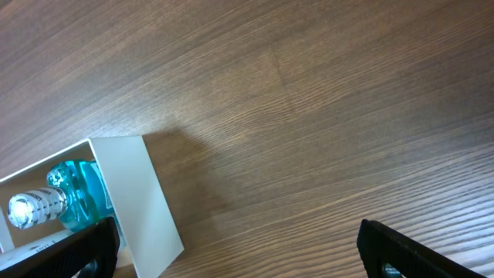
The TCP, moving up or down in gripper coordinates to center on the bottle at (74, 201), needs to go 9 centimetres down.
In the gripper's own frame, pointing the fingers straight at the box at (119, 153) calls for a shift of 16 centimetres left and 8 centimetres down.
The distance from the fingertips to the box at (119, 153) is 28 centimetres.
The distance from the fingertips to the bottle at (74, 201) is 24 centimetres.
